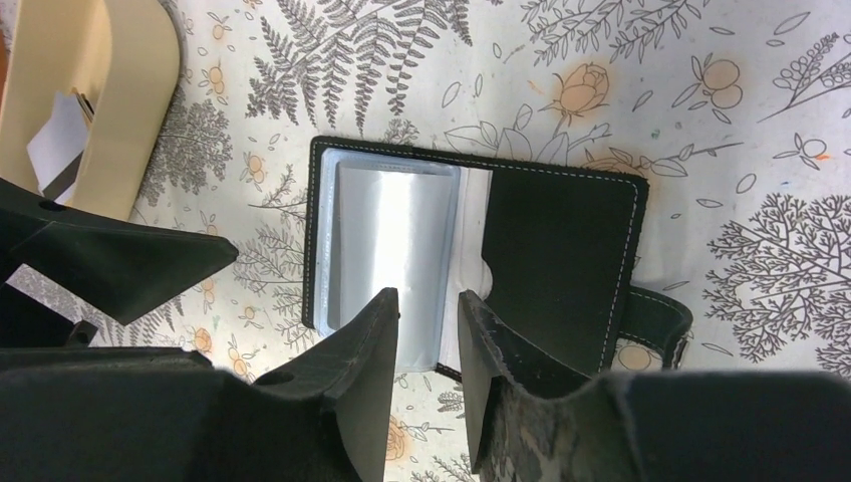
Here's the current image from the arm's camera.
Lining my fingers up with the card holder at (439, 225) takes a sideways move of 0.5cm right.
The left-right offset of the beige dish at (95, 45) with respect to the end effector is 23.1cm left.
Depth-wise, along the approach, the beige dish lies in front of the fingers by 21.5cm.
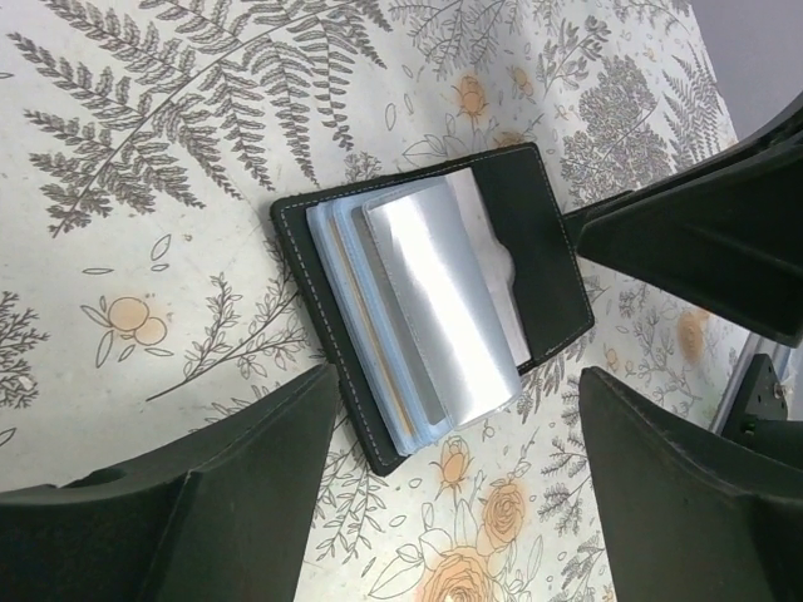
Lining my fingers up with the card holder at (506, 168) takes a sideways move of 2.1cm right.
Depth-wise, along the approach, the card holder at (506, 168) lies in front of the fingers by 13.8cm.
